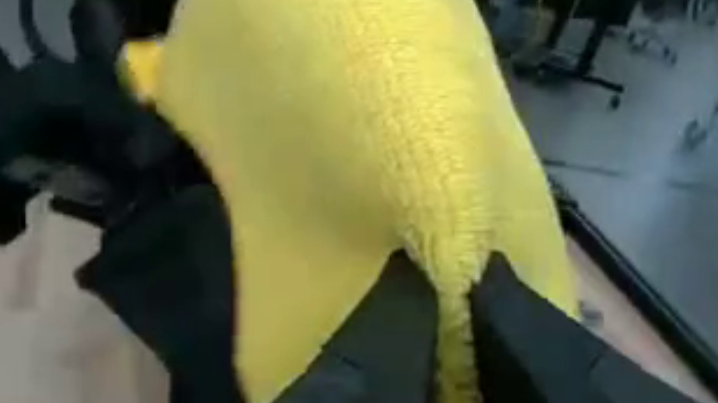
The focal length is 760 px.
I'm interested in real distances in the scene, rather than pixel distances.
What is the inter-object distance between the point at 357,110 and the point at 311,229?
1.9 centimetres

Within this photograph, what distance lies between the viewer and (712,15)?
4.263 metres

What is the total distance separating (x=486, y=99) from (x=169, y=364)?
18.9 cm

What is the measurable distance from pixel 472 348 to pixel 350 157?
1.19 inches

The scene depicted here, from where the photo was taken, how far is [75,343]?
0.461 meters

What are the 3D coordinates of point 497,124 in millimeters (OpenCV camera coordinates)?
(20, -11, 107)

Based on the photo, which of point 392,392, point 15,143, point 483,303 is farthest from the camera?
point 15,143

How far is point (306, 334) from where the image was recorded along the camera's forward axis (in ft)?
0.357

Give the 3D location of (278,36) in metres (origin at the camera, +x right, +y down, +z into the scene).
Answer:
(-0.012, -0.024, 0.111)

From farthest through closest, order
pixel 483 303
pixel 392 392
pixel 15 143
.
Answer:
pixel 15 143, pixel 483 303, pixel 392 392

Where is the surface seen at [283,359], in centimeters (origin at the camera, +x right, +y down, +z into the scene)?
(-1.1, 2.3, 11.1)

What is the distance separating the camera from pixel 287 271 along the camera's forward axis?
0.367 feet

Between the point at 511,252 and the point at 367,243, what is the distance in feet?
0.063

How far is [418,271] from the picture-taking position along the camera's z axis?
9.5 cm

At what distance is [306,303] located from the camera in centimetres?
10.9

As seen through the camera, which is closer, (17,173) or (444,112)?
(444,112)

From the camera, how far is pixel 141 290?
26.5 cm

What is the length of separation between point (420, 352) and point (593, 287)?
0.690 m

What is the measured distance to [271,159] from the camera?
113 mm

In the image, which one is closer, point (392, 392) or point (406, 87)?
point (392, 392)

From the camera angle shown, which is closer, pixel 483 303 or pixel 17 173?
pixel 483 303

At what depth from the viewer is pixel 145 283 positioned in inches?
10.40

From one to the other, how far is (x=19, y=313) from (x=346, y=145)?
427 millimetres
